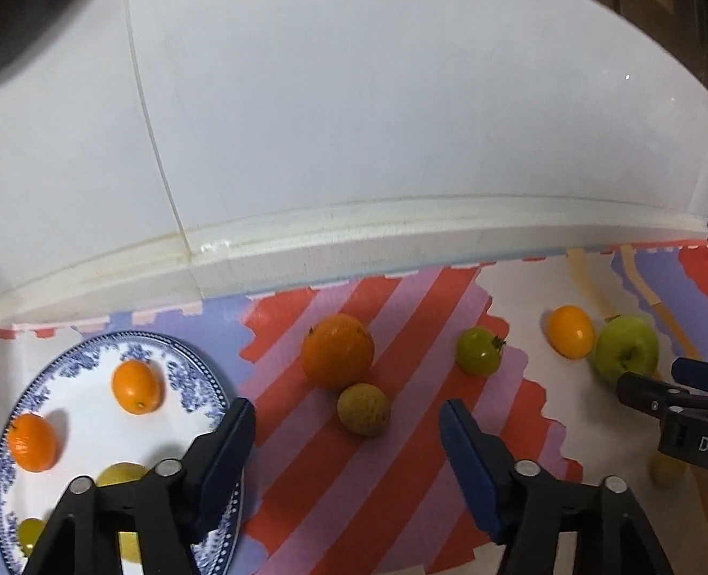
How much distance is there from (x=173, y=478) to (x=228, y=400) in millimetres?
108

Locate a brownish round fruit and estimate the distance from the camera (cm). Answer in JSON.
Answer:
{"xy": [363, 409], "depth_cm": 14.7}

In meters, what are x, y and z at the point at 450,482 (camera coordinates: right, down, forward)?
(0.047, 0.092, 0.133)

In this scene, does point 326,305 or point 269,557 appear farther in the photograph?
point 326,305

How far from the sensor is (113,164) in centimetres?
15.4

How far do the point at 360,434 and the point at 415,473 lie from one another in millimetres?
33

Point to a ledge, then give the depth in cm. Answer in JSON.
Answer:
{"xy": [351, 233], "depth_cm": 21.6}

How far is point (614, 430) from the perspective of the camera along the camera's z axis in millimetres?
141

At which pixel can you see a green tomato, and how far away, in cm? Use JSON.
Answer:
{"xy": [479, 350], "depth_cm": 16.6}

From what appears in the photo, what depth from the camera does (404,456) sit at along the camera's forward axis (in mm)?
145

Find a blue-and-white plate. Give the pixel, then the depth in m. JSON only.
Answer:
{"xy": [190, 383], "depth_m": 0.167}

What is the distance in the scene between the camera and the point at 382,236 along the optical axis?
21.6cm

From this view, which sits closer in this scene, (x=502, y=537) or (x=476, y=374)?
(x=502, y=537)

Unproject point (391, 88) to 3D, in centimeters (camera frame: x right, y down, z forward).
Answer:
(2.2, -11.5, 16.5)

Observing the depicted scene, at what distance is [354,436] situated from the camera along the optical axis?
0.504 feet

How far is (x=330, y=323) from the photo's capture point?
164 mm

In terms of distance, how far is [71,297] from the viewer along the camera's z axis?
18.7 centimetres

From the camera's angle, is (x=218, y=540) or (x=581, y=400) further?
(x=581, y=400)

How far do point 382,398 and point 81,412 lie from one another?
0.644ft

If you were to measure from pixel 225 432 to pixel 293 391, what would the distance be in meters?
0.09

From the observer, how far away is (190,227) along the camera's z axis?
0.20m
